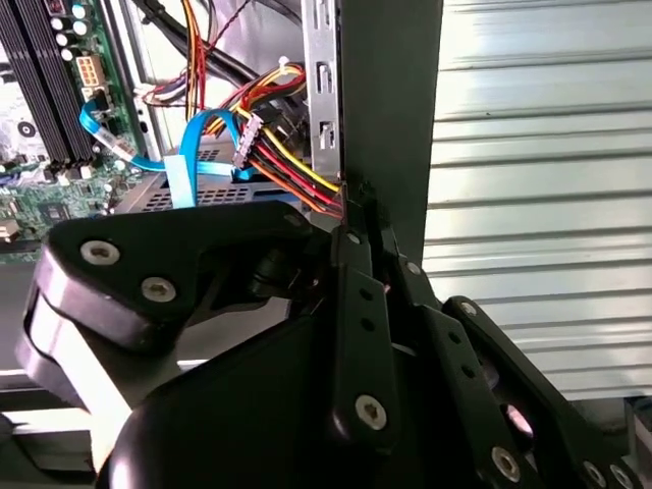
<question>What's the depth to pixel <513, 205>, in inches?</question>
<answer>14.7 inches</answer>
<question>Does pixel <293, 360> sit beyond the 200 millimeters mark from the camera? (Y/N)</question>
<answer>N</answer>
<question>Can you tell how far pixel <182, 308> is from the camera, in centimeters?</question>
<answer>7.1 centimeters</answer>
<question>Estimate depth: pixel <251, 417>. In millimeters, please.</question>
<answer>63 millimeters</answer>
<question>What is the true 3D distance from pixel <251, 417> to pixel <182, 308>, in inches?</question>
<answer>0.9 inches</answer>
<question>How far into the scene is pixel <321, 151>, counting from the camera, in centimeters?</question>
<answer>16.6 centimeters</answer>
